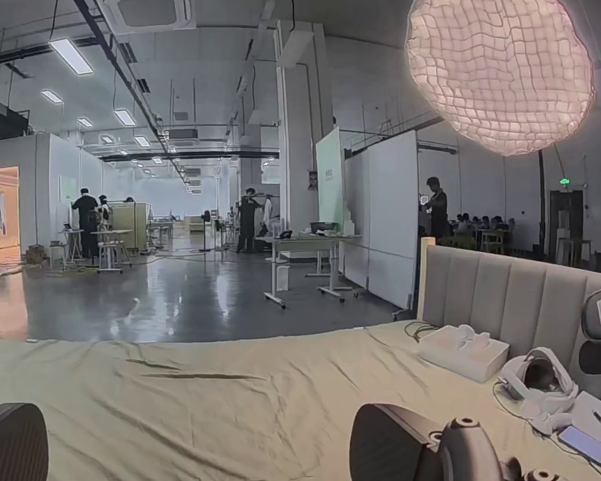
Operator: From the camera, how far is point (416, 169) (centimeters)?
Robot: approx. 306.8 centimeters
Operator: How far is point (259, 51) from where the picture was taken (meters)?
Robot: approx. 6.810 meters
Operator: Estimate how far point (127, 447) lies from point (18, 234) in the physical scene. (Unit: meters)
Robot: approx. 7.501 meters
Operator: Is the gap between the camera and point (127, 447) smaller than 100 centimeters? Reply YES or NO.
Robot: YES
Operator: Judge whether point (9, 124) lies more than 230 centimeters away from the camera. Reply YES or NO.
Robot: YES
